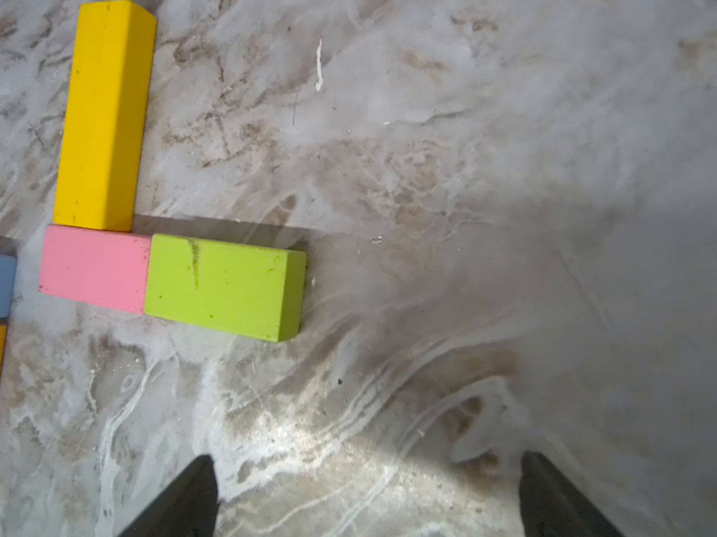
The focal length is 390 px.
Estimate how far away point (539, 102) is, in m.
0.123
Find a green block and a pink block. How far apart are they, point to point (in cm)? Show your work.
Green block: at (227, 288), depth ≈ 13.7 cm
Pink block: at (94, 266), depth ≈ 15.7 cm
Difference across the image ≈ 6.2 cm
Depth difference = 15.7 - 13.7 = 2.0 cm
Total distance = sqrt(difference across the image^2 + depth difference^2) = sqrt(6.2^2 + 2.0^2) = 6.5 cm
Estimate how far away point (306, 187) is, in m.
0.146
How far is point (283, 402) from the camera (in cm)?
14.5
